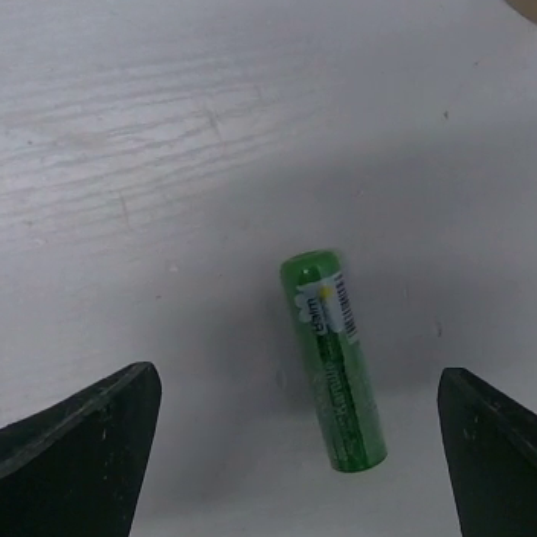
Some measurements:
The green tube has a width of 17 millimeters.
Physically, the green tube is about 69 millimeters in length.
